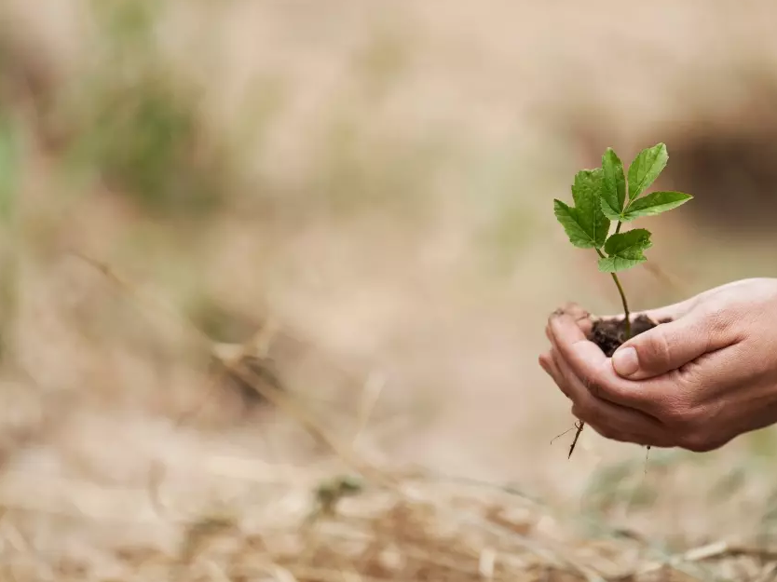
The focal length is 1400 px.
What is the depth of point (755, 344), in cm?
78.5
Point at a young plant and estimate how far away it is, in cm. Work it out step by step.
Position in the image: (618, 210)
Edges: (570, 456), (640, 152)
Span in the image = √((640 - 570)² + (456 - 152)²) = 312 px
True span ≈ 17.0 cm
Depth = focal length · true span / span in the image = 1400 · 17.0 / 312 = 76.3 cm
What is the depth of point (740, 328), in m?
0.786
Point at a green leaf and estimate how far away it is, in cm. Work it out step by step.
Position in the image: (584, 211)
Edges: (584, 248), (585, 169)
Span in the image = √((585 - 584)² + (248 - 169)²) = 79 px
True span ≈ 4.3 cm
Depth = focal length · true span / span in the image = 1400 · 4.3 / 79 = 76.2 cm
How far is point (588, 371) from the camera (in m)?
0.790
